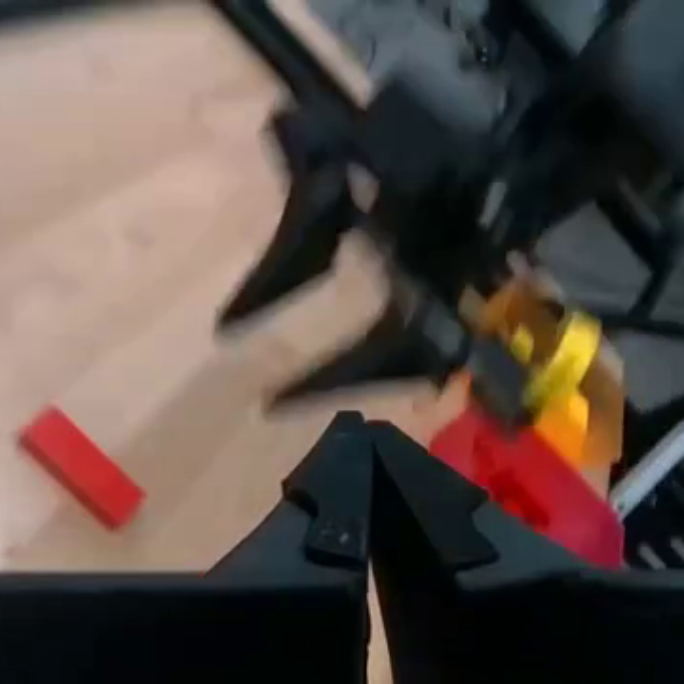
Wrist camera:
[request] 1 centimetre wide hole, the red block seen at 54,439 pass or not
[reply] No
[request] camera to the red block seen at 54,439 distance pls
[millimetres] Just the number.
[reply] 352
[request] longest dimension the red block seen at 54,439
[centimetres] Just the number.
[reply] 8
